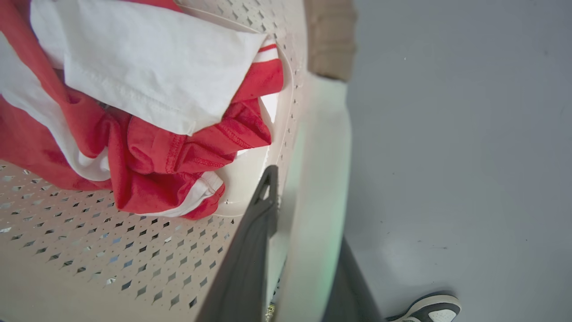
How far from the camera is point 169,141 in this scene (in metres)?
0.17

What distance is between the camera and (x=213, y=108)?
169 millimetres

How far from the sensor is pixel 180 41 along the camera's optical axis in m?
0.15

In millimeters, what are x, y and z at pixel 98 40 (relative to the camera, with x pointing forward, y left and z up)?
(143, 123, 78)

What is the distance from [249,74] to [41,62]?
134 mm

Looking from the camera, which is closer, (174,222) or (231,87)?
(231,87)

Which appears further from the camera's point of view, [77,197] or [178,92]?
[77,197]

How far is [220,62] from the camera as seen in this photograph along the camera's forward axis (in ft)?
0.52

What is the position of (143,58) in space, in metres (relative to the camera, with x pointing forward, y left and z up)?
(0.151, 0.097, 0.069)

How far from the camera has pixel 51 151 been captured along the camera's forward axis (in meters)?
0.17

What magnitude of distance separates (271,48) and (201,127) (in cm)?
8.1

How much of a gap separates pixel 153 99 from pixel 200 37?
0.06 metres

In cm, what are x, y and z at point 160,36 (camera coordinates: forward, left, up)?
(14.8, 8.4, 8.3)

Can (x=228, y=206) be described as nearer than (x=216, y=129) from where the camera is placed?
No

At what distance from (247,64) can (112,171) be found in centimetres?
13.3

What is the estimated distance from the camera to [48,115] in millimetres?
150

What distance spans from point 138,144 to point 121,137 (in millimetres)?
17

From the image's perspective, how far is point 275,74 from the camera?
176mm

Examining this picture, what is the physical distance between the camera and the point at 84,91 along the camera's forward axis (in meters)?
0.15

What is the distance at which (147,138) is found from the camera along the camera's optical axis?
16.9 cm

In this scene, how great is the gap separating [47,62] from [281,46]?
6.19 inches
